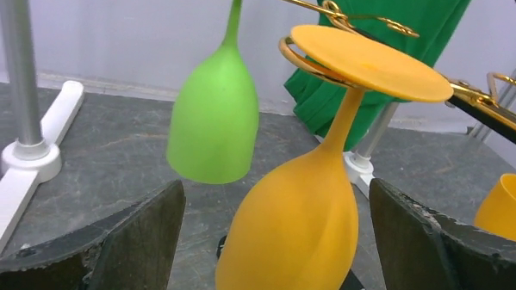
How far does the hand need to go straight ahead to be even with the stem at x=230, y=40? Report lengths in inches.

Roughly 6.3 in

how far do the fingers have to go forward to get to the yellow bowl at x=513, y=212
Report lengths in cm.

Roughly 8.4 cm

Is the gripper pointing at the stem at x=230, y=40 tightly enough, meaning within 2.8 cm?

No

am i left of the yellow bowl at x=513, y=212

Yes

